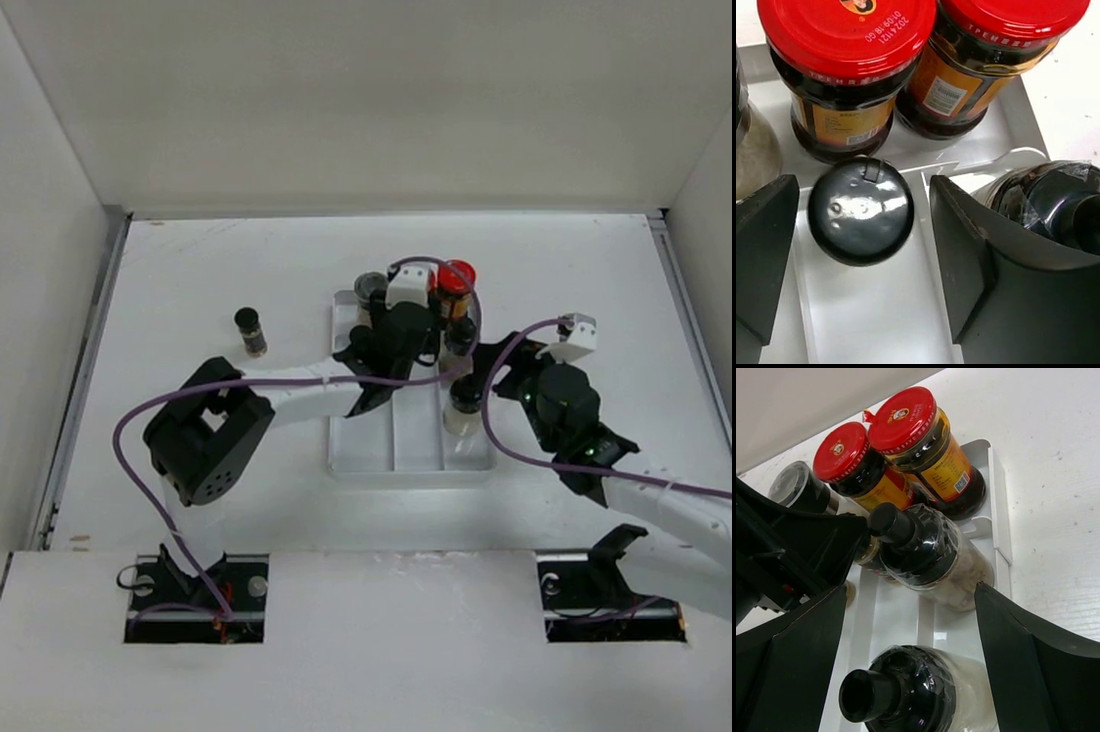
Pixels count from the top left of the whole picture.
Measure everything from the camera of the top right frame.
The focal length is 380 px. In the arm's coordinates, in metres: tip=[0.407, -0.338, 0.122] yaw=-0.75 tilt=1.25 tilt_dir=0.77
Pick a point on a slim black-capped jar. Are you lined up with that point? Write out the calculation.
Slim black-capped jar: pixel (860, 212)
Going straight down, the gripper lands at: (862, 183)
Error right in the image ≈ -0.001 m
Error up in the image ≈ -0.012 m
Image right, in the arm's axes = (cos(yaw), sin(yaw)) = (cos(-0.75), sin(-0.75)) = (0.732, -0.682)
Image up, in the arm's axes = (-sin(yaw), cos(yaw)) = (0.682, 0.732)
Move = error right × image right + error up × image up = -0.001 × (0.732, -0.682) + (-0.012) × (0.682, 0.732) = (-0.009, -0.008) m
New position = tip + move = (0.407, -0.338) + (-0.009, -0.008) = (0.398, -0.346) m
Length of the move = √((-0.009)² + (-0.008)²) = 0.012 m
Lined up (within 0.02 m)? 0.012 < 0.02, so yes
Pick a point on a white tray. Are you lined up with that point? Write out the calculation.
White tray: pixel (862, 322)
Going straight down, the gripper lands at: (862, 183)
Error right in the image ≈ 0.011 m
Error up in the image ≈ -0.058 m
Image right, in the arm's axes = (cos(yaw), sin(yaw)) = (cos(-0.75), sin(-0.75)) = (0.732, -0.682)
Image up, in the arm's axes = (-sin(yaw), cos(yaw)) = (0.682, 0.732)
Move = error right × image right + error up × image up = 0.011 × (0.732, -0.682) + (-0.058) × (0.682, 0.732) = (-0.032, -0.050) m
New position = tip + move = (0.407, -0.338) + (-0.032, -0.050) = (0.375, -0.388) m
Length of the move = √((-0.032)² + (-0.050)²) = 0.059 m
Lined up (within 0.02 m)? 0.059 ≥ 0.02, so no
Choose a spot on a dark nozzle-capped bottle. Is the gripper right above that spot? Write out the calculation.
Dark nozzle-capped bottle: pixel (1087, 205)
Going straight down, the gripper lands at: (862, 183)
Error right in the image ≈ 0.075 m
Error up in the image ≈ -0.013 m
Image right, in the arm's axes = (cos(yaw), sin(yaw)) = (cos(-0.75), sin(-0.75)) = (0.732, -0.682)
Image up, in the arm's axes = (-sin(yaw), cos(yaw)) = (0.682, 0.732)
Move = error right × image right + error up × image up = 0.075 × (0.732, -0.682) + (-0.013) × (0.682, 0.732) = (0.046, -0.061) m
New position = tip + move = (0.407, -0.338) + (0.046, -0.061) = (0.453, -0.399) m
Length of the move = √(0.046² + (-0.061)²) = 0.076 m
Lined up (within 0.02 m)? 0.076 ≥ 0.02, so no
